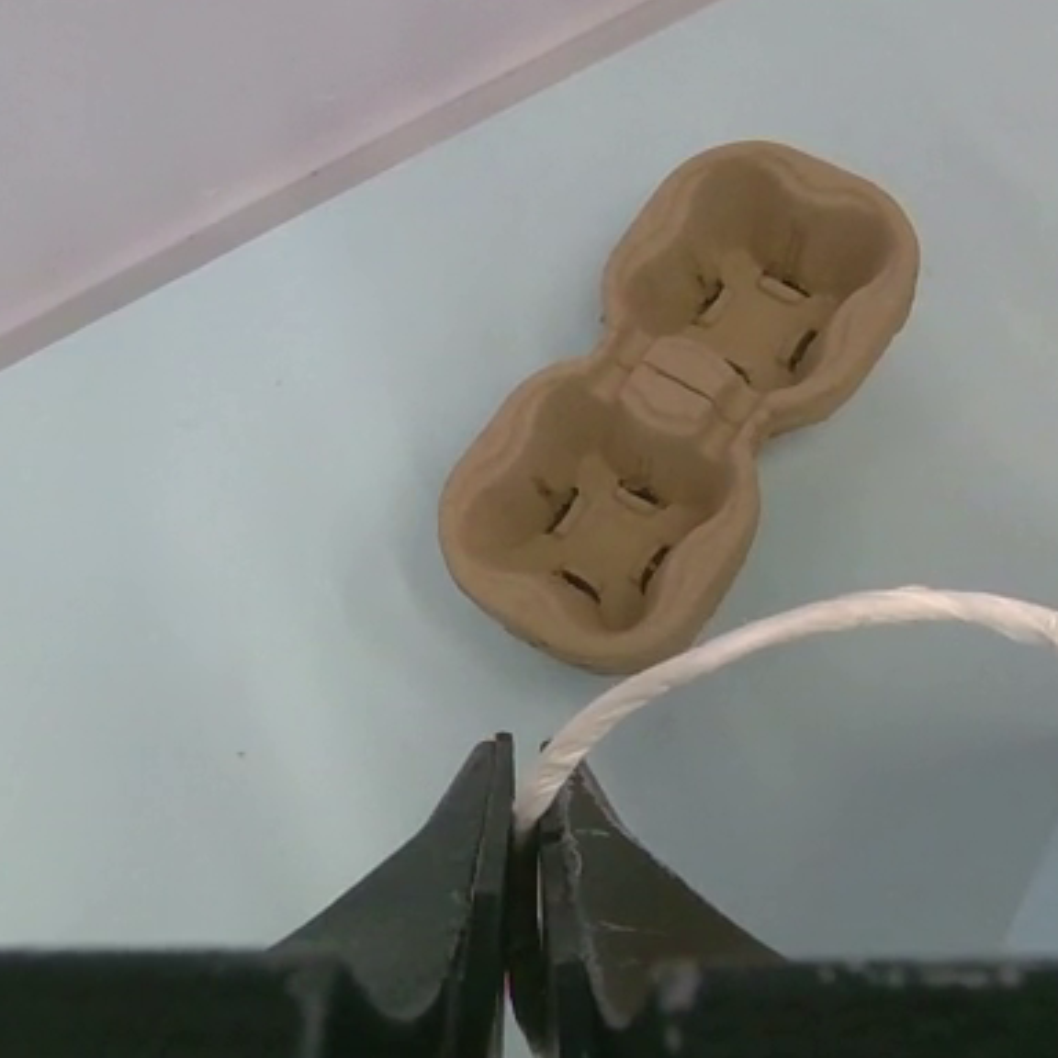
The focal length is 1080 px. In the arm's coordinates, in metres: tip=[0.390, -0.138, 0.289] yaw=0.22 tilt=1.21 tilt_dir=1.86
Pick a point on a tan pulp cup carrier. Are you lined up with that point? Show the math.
Tan pulp cup carrier: pixel (602, 502)
Where the gripper would land if lowered vertically: (678, 897)
Gap right in the picture ≈ -0.021 m
Gap up in the picture ≈ 0.151 m
Picture right, in the arm's axes = (cos(yaw), sin(yaw)) = (cos(0.22), sin(0.22)) = (0.976, 0.218)
Picture up, in the arm's axes = (-sin(yaw), cos(yaw)) = (-0.218, 0.976)
Move = gap right × picture right + gap up × picture up = -0.021 × (0.976, 0.218) + 0.151 × (-0.218, 0.976) = (-0.053, 0.143) m
New position = tip + move = (0.390, -0.138) + (-0.053, 0.143) = (0.337, 0.005) m
Distance to move = √((-0.053)² + 0.143²) = 0.153 m
Lined up (within 0.02 m)? 0.153 ≥ 0.02, so no
